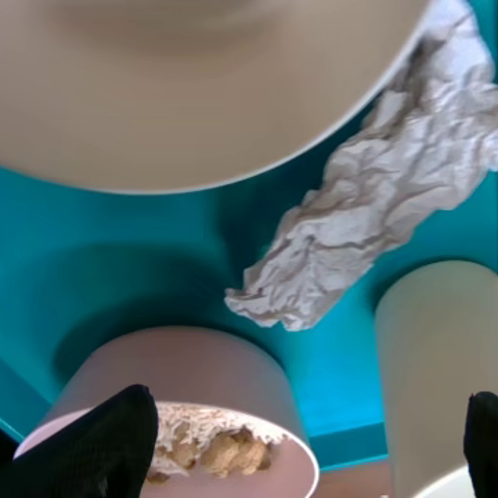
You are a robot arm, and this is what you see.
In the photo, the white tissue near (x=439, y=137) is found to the right of the gripper.
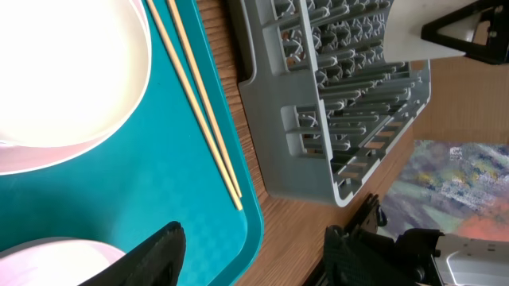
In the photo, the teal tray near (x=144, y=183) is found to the left of the gripper.
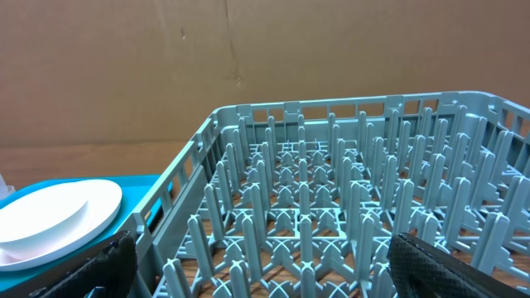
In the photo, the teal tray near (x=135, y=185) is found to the left of the gripper.
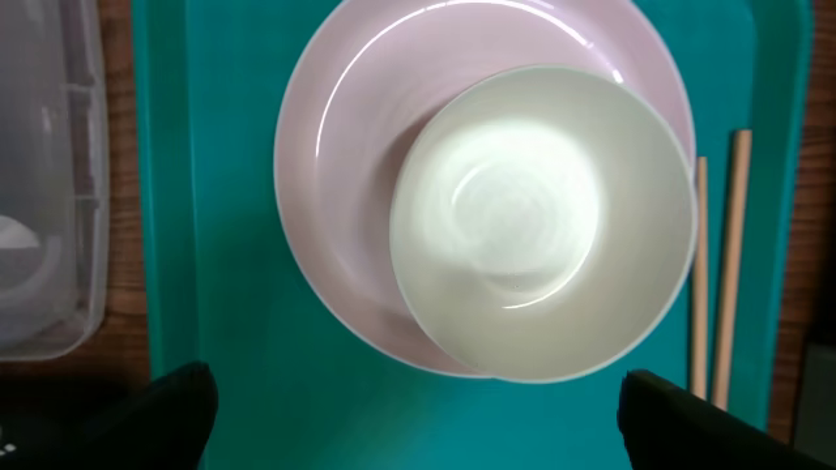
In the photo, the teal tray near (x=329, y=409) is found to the left of the gripper.
